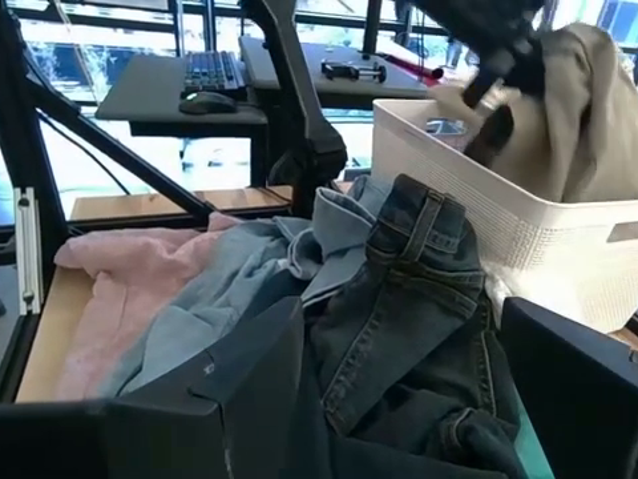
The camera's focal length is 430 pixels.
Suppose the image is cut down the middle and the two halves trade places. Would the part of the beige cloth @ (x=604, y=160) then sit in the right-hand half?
no
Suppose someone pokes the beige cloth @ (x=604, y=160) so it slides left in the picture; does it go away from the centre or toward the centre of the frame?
toward the centre
